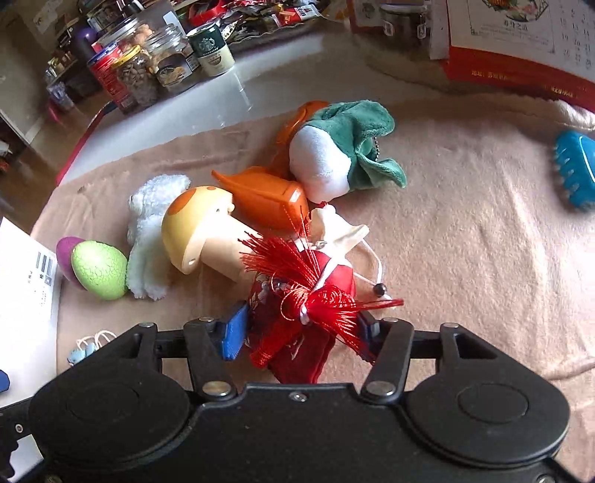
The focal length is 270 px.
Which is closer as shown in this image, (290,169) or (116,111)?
(290,169)

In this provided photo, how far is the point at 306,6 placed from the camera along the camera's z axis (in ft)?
1.21

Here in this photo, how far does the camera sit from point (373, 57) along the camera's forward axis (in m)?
0.29

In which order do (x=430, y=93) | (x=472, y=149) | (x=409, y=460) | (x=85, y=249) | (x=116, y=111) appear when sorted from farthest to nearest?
(x=116, y=111)
(x=430, y=93)
(x=472, y=149)
(x=85, y=249)
(x=409, y=460)

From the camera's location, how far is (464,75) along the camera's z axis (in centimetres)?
20.1

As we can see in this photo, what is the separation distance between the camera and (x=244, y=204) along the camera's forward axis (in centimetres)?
19.5

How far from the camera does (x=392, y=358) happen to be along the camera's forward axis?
0.07m

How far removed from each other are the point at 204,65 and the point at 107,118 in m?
0.32

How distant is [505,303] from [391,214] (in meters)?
0.11

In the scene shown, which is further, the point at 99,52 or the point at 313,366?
the point at 99,52

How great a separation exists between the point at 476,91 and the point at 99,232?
18.23 inches

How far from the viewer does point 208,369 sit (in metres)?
0.06

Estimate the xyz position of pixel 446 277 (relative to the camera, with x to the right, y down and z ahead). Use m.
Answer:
(0.097, 0.023, 0.166)

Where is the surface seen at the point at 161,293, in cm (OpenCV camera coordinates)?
(-11.6, 4.3, 21.0)

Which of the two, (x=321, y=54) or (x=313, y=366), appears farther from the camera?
(x=321, y=54)

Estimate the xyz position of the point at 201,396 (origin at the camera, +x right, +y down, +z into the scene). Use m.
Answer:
(-0.022, 0.035, 0.053)

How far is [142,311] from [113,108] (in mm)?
592

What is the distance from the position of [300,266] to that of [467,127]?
0.738ft

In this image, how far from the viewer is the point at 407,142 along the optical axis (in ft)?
0.75

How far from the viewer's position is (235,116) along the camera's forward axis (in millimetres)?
320

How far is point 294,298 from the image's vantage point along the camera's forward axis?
0.379ft

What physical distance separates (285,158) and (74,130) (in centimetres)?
237.8

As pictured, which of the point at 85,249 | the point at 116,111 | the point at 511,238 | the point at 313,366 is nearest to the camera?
the point at 313,366
